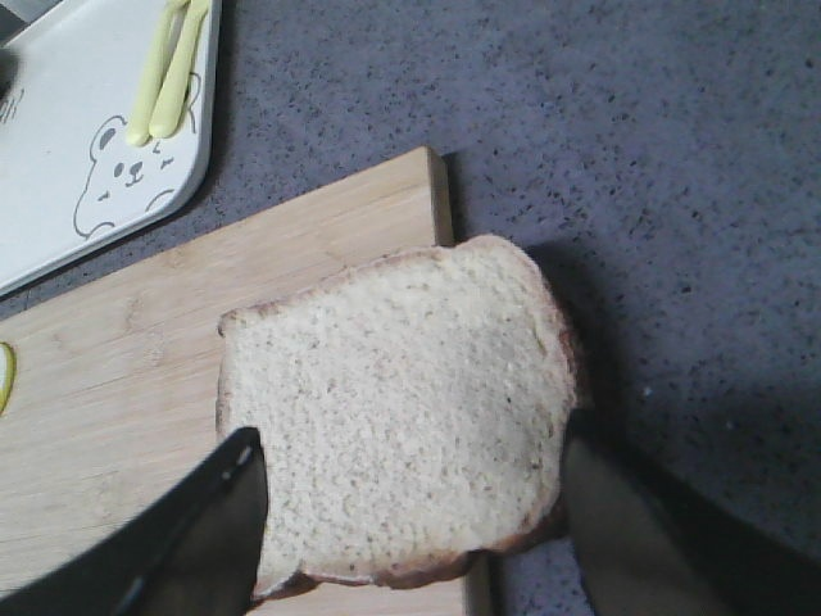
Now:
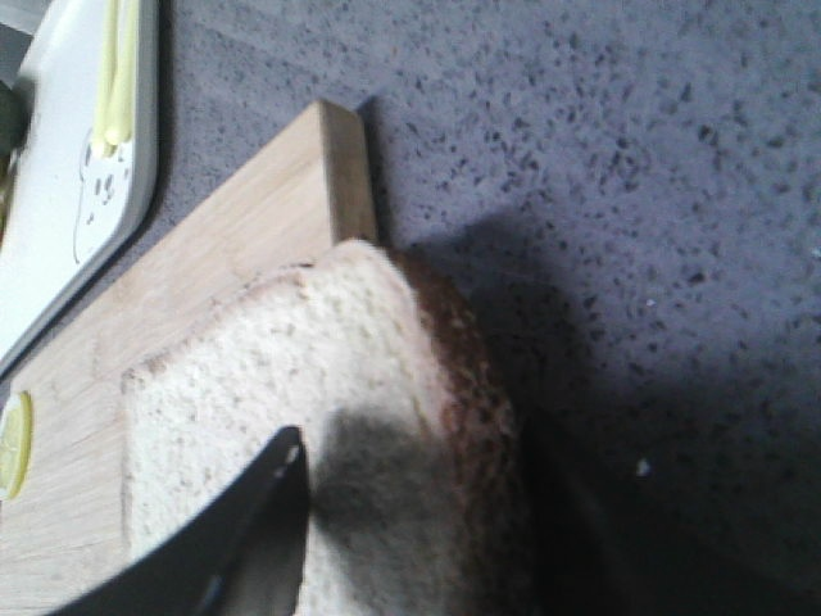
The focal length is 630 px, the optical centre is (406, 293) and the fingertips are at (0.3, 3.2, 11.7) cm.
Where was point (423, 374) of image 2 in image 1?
[546, 313]
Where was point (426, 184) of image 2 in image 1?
[497, 216]
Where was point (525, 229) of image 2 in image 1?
[575, 252]
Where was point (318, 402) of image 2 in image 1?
[453, 331]
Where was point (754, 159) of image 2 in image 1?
[722, 231]
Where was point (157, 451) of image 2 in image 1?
[266, 371]
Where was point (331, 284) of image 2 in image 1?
[468, 259]
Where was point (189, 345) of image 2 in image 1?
[312, 295]
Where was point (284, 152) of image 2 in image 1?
[387, 175]
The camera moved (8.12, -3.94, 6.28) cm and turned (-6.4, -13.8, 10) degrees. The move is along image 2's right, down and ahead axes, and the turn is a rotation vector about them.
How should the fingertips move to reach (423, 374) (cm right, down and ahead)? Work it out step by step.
Same point in image 1: (546, 313)
Lens distortion: small
With the camera's turn undone = (546, 313) rotated by (6.4, 13.8, -10) degrees = (713, 200)
Shift in x = 713 − 423 = 290 px
Pixels from centre = 713 − 406 = 307 px
Depth = (focal length × move right − pixels from centre × move ahead) ÷ shift = (630 × 8.12 − 307 × 6.28) ÷ 290 = (5115.6 − 1927.96) ÷ 290 = 3187.64 ÷ 290 = 11.0 cm
Right of the camera = (x − centre x) × depth ÷ focal length = (423 − 406) × 11.0 ÷ 630 = 0.3 cm
Down from the camera = (y − centre y) × depth ÷ focal length = (374 − 293) × 11.0 ÷ 630 = 1.4 cm
From the fingertips = (right, down, depth) − fingertips = (0.3, 1.4, 11.0) − (0.3, 3.2, 11.7) = (0.0, -1.8, -0.7) cm
Would the fingertips close on that exact spot? no
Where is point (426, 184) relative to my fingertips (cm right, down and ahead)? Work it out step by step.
Same point in image 1: (497, 216)
Lens distortion: small
With the camera's turn undone = (497, 216) rotated by (6.4, 13.8, -10) degrees = (641, 106)
Shift in x = 641 − 426 = 215 px
Pixels from centre = 641 − 406 = 235 px
Depth = (focal length × move right − pixels from centre × move ahead) ÷ shift = (630 × 8.12 − 235 × 6.28) ÷ 215 = (5115.6 − 1475.8) ÷ 215 = 3639.8 ÷ 215 = 16.9 cm
Right of the camera = (x − centre x) × depth ÷ focal length = (426 − 406) × 16.9 ÷ 630 = 0.5 cm
Down from the camera = (y − centre y) × depth ÷ focal length = (184 − 293) × 16.9 ÷ 630 = -2.9 cm
From the fingertips = (right, down, depth) − fingertips = (0.5, -2.9, 16.9) − (0.3, 3.2, 11.7) = (0.2, -6.1, 5.2) cm
Would the fingertips close on that exact spot? no
